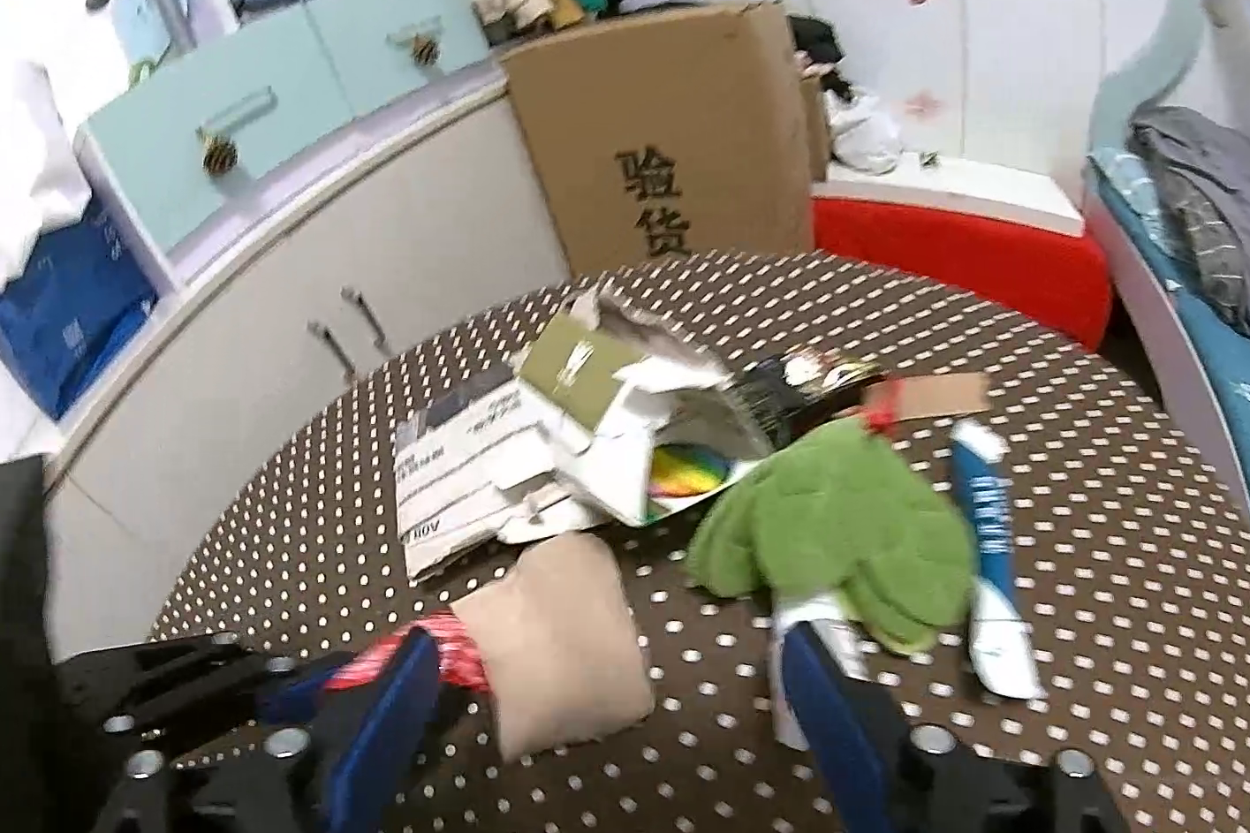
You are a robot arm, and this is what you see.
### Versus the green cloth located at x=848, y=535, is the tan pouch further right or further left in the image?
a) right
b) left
b)

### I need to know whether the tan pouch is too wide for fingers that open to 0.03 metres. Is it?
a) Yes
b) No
a)

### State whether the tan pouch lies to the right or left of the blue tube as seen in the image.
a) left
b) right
a)

